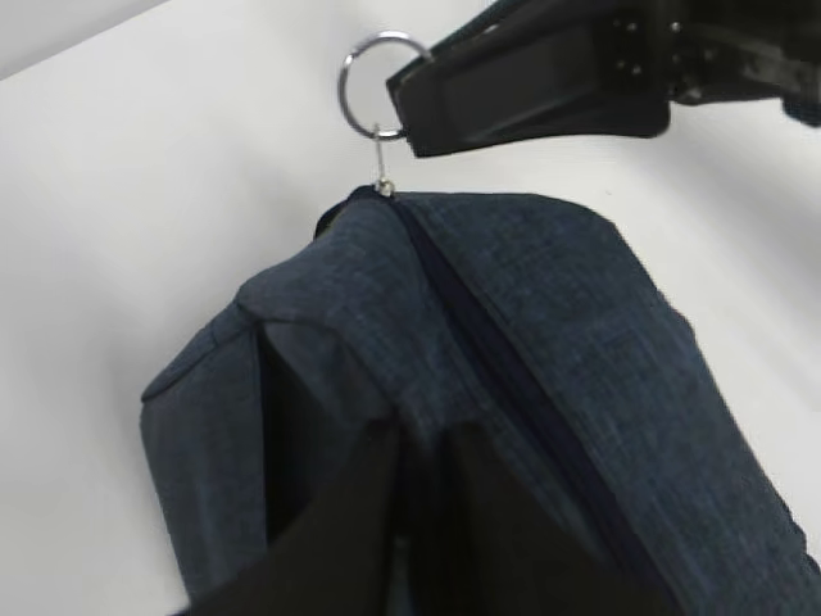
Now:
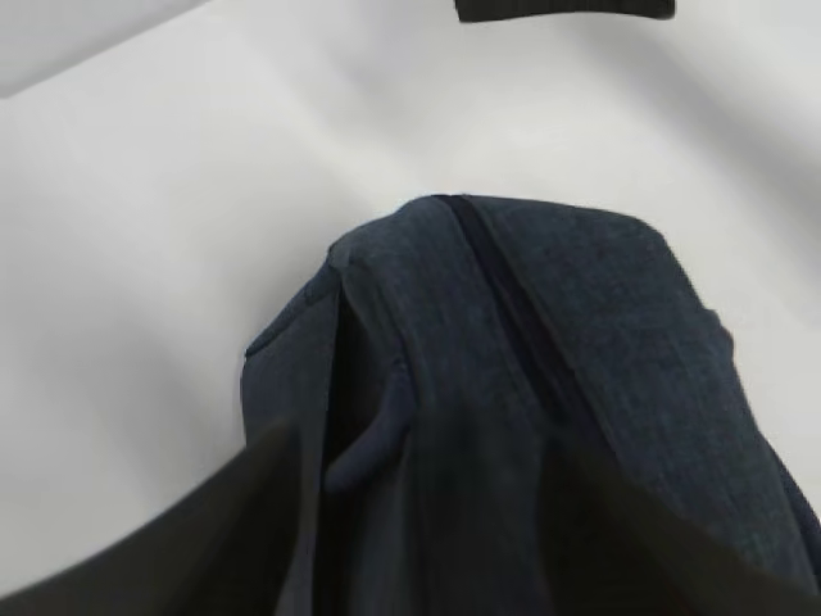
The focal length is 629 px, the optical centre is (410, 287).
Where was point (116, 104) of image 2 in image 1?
[43, 129]
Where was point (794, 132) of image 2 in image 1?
[736, 141]
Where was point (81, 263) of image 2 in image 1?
[4, 293]
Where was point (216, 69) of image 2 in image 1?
[147, 91]
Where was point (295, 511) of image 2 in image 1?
on the gripper
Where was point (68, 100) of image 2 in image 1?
out of view
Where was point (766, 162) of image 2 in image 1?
[707, 171]
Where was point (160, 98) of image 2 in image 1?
[90, 121]
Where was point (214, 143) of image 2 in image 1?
[145, 165]
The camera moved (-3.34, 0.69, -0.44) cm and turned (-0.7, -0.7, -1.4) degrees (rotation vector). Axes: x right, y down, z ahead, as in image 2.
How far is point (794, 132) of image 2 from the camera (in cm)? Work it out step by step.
Match in image 1: (736, 141)
Lens distortion: small
With the camera's turn undone = (736, 141) rotated by (0.7, 0.7, 1.4) degrees = (750, 140)
Disparity in x = 750 - 794 = -44 px
Pixels from centre = 750 - 410 = 340 px
Depth = (focal length * move right - pixels from centre * move ahead) / disparity = (629 * (-3.34) - 340 * (-0.44)) / (-44) = (-2100.86 - (-149.6)) / (-44) = -1951.26 / (-44) = 44.3 cm
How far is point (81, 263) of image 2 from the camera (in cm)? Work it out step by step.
Match in image 1: (4, 293)
Lens distortion: small
With the camera's turn undone = (4, 293) rotated by (0.7, 0.7, 1.4) degrees = (15, 276)
Disparity in x = 15 - 81 = -66 px
Pixels from centre = 15 - 410 = -395 px
Depth = (focal length * move right - pixels from centre * move ahead) / disparity = (629 * (-3.34) - (-395) * (-0.44)) / (-66) = (-2100.86 - 173.8) / (-66) = -2274.66 / (-66) = 34.5 cm
